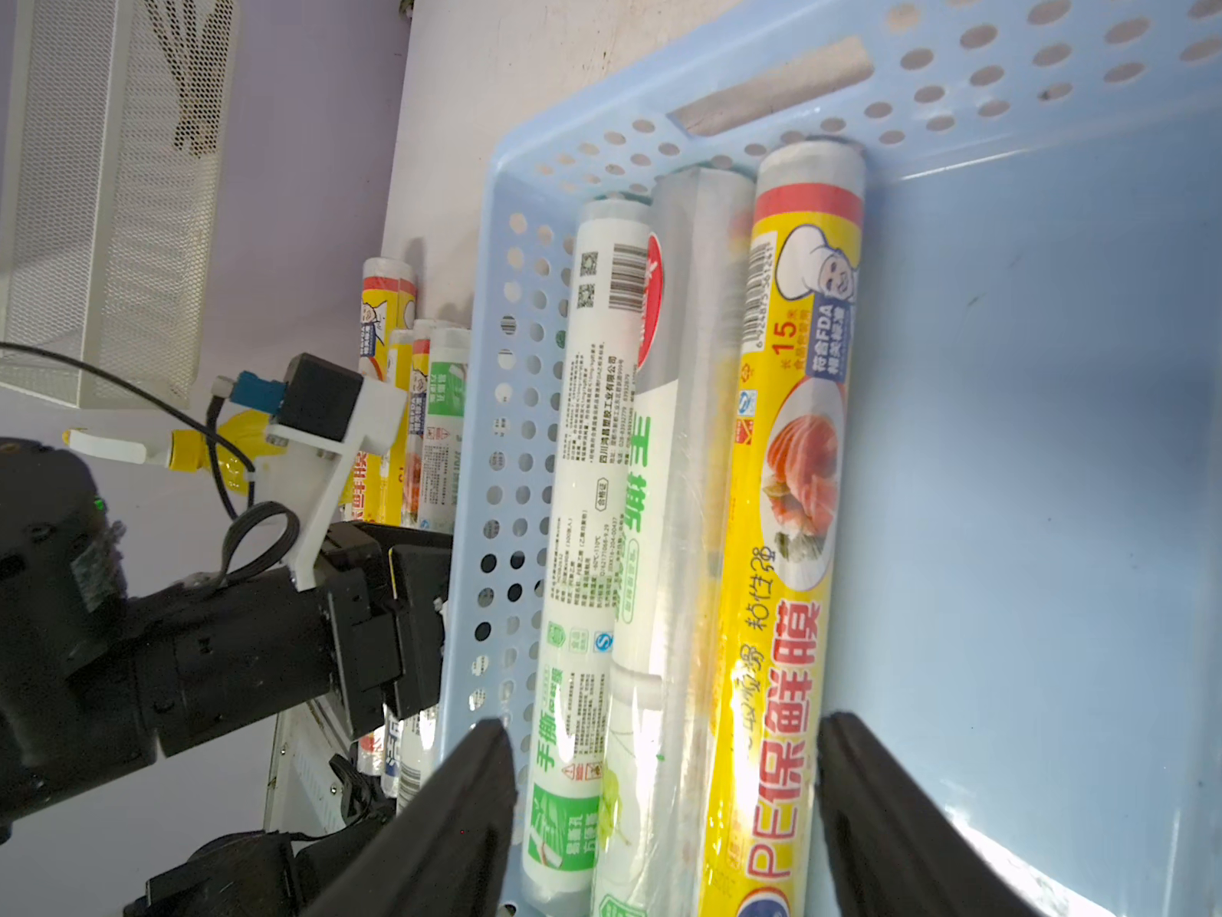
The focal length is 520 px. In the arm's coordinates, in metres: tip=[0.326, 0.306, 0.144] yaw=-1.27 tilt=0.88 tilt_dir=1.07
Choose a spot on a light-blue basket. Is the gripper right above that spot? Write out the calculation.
Light-blue basket: pixel (1050, 477)
Going straight down, the gripper lands at: (883, 634)
Error right in the image ≈ 0.053 m
Error up in the image ≈ 0.052 m
Image right, in the arm's axes = (cos(yaw), sin(yaw)) = (cos(-1.27), sin(-1.27)) = (0.296, -0.955)
Image up, in the arm's axes = (-sin(yaw), cos(yaw)) = (0.955, 0.296)
Move = error right × image right + error up × image up = 0.053 × (0.296, -0.955) + 0.052 × (0.955, 0.296) = (0.065, -0.035) m
Target = tip + move = (0.326, 0.306) + (0.065, -0.035) = (0.391, 0.271) m
Length of the move = √(0.065² + (-0.035)²) = 0.074 m
Lined up (within 0.02 m)? 0.074 ≥ 0.02, so no
